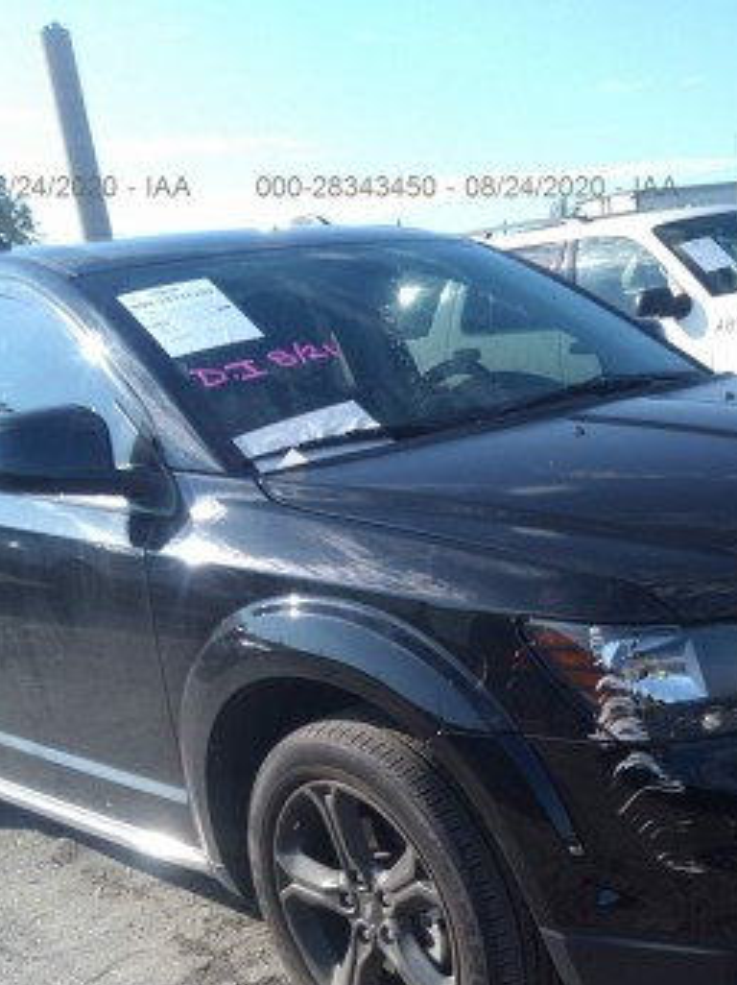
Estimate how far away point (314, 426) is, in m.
3.27
